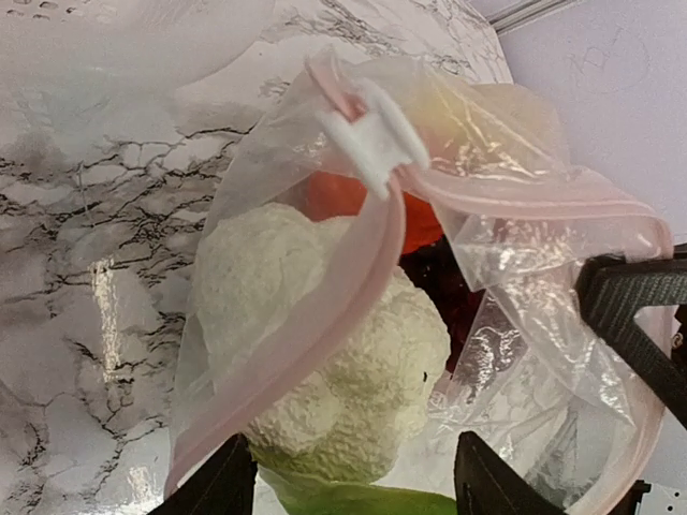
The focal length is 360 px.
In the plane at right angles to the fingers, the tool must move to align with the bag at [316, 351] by 0.009 metres to the left and 0.033 metres up.
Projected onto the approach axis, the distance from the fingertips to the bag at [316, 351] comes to 0.006 metres.
